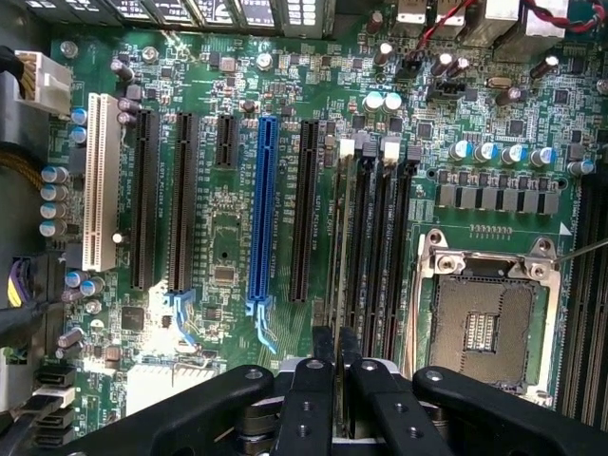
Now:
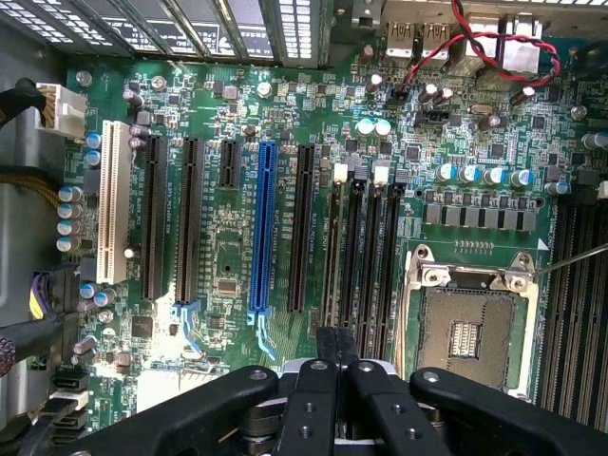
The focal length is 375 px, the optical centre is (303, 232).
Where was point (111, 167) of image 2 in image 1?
[98, 144]
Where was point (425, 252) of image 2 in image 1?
[437, 237]
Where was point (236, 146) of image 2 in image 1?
[233, 122]
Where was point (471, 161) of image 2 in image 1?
[488, 139]
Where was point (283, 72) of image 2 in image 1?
[285, 43]
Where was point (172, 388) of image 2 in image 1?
[165, 384]
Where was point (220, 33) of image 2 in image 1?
[217, 1]
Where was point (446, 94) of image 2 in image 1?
[461, 64]
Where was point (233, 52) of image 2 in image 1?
[230, 20]
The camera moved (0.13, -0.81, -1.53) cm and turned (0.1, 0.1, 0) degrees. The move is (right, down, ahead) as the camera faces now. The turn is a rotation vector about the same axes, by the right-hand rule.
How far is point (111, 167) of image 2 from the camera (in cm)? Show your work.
In image 1: (98, 144)
Lens distortion: small
Corrected for the turn = (98, 144) rotated by (-0.1, -0.1, 0) degrees = (97, 145)
Parallax in y = 145 - 167 = -22 px
Pixels from centre = 145 - 232 = -87 px
Depth = (focal length * move down - pixels from centre * move ahead) / parallax = (375 * (-0.81) - (-87) * (-1.53)) / (-22) = (-303.75 - 133.11) / (-22) = -436.86 / (-22) = 19.9 cm
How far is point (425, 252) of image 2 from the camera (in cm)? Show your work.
In image 1: (437, 237)
Lens distortion: small
Corrected for the turn = (437, 237) rotated by (-0.1, -0.1, 0) degrees = (436, 238)
Parallax in y = 238 - 252 = -14 px
Pixels from centre = 238 - 232 = 6 px
Depth = (focal length * move down - pixels from centre * move ahead) / parallax = (375 * (-0.81) - 6 * (-1.53)) / (-14) = (-303.75 - (-9.18)) / (-14) = -294.57 / (-14) = 21.0 cm
